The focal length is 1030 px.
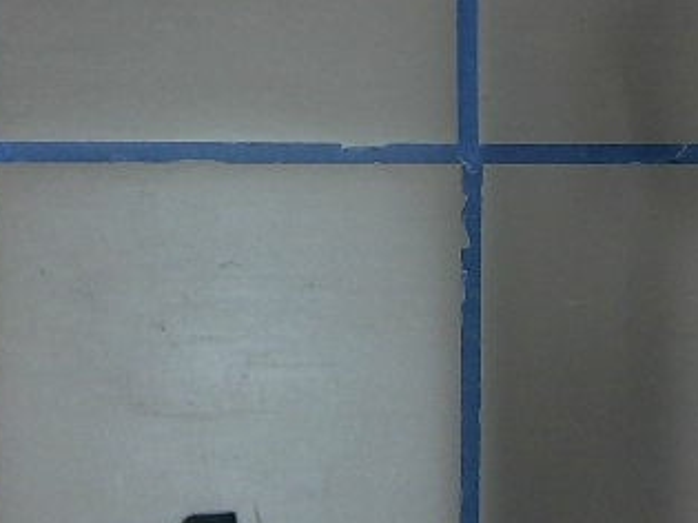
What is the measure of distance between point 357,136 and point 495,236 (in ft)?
0.27

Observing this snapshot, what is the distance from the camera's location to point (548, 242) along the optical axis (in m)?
0.50

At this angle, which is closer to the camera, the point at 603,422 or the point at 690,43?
the point at 690,43

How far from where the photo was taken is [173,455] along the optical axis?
53.3 cm

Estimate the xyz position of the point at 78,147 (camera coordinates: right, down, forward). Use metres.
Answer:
(-0.130, -0.056, 0.512)

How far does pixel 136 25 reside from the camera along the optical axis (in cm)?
50.1

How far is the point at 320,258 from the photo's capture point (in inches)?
20.13

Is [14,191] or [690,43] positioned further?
[14,191]

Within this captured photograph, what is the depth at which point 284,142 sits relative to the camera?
504 mm

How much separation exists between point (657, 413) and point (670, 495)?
0.04 m

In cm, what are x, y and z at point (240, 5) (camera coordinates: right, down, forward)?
(-5.2, -12.3, 49.5)

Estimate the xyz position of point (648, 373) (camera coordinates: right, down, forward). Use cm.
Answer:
(14.9, 5.6, 50.7)

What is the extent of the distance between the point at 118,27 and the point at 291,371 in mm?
187

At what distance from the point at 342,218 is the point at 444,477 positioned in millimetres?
139

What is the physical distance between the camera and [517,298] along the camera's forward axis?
0.51 m

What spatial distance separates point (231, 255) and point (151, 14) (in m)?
0.12

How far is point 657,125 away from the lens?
1.601 feet

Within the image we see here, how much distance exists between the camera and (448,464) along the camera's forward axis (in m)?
0.52

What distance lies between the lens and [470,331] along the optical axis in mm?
511

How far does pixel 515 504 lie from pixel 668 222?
0.16 m

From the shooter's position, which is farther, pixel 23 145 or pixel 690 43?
pixel 23 145
